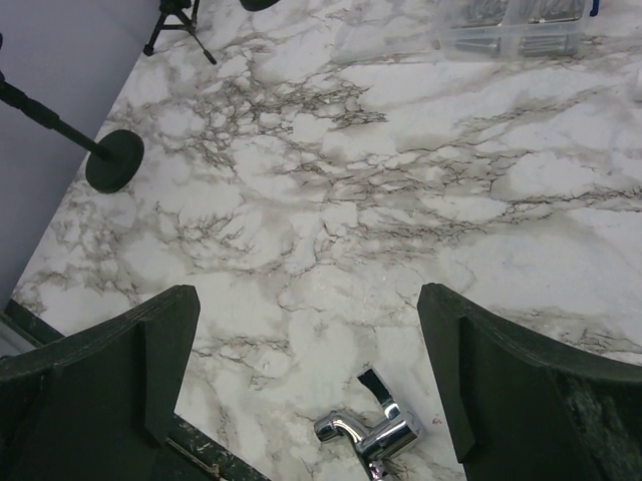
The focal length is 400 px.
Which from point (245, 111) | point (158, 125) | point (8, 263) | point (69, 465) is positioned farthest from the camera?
point (8, 263)

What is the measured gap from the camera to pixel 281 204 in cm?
45.7

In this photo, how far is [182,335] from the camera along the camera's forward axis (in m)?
0.132

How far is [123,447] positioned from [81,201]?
0.666 metres

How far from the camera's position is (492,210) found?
34.8cm

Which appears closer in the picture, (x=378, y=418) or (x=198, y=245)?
(x=378, y=418)

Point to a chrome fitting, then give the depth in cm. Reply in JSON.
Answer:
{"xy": [373, 434], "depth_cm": 30.5}

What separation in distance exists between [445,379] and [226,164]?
0.459m

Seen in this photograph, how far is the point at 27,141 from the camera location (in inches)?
25.76

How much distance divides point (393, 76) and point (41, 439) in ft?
1.517

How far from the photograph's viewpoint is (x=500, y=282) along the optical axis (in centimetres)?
32.5

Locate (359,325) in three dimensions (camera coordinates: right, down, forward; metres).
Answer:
(0.033, 0.076, 0.365)

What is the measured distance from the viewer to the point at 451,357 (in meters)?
0.113

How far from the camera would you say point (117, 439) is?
0.091 meters

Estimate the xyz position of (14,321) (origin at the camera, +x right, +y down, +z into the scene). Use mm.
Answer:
(-491, 125, 618)

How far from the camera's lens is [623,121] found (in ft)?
1.068

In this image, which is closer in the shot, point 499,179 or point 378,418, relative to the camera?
point 378,418

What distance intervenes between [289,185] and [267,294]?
0.424 feet
